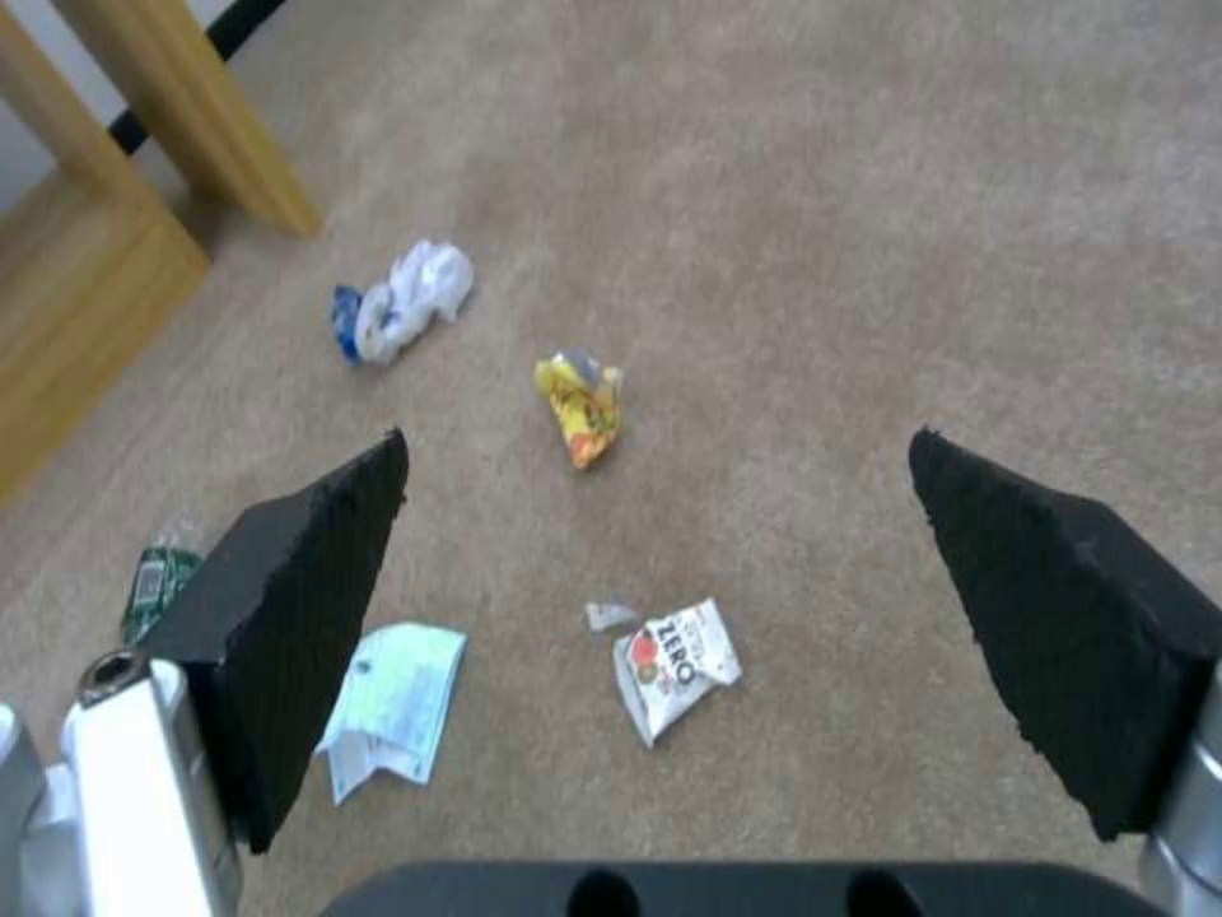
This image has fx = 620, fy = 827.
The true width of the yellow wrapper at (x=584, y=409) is 6.0 cm.
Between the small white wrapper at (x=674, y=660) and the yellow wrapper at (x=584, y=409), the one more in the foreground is the small white wrapper.
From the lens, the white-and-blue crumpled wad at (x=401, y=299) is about 62.6 cm away.
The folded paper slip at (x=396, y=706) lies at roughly 44.8 cm from the camera.
